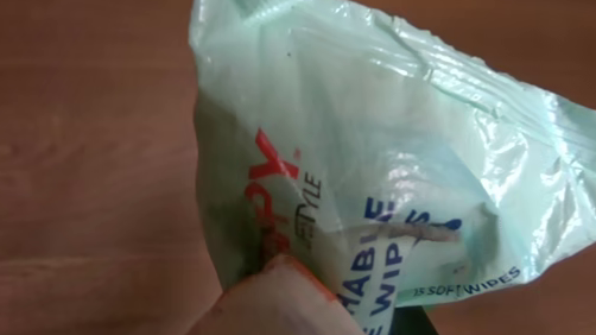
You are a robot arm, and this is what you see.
For this image, is pixel (x=426, y=16) less than 30 cm away from the camera?
Nope
Measure the straight-line distance from pixel (x=160, y=213) to pixel (x=588, y=13).
Around 79.1 cm
How far back from the lens is pixel (x=169, y=220)?
Around 44.7 cm
